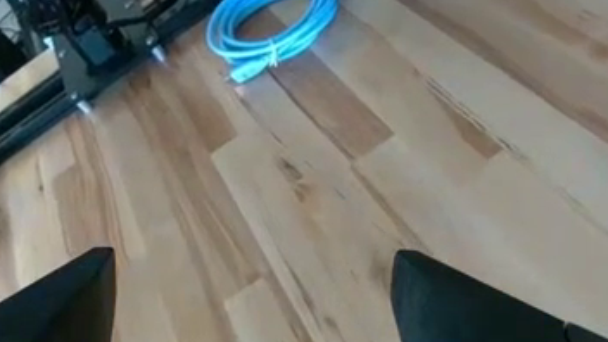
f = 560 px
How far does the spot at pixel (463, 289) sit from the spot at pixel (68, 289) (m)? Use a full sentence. The segment joining the spot at pixel (68, 289) and the spot at pixel (463, 289) has a length of 0.060 m.
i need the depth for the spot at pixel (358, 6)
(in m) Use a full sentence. The spot at pixel (358, 6) sits 0.562 m from the camera.
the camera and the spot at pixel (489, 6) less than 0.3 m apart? no
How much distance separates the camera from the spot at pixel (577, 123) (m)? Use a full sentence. From the viewpoint of this photo, the spot at pixel (577, 123) is 0.397 m away.
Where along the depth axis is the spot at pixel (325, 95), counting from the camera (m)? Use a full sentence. The distance between the lens and the spot at pixel (325, 95) is 0.501 m.
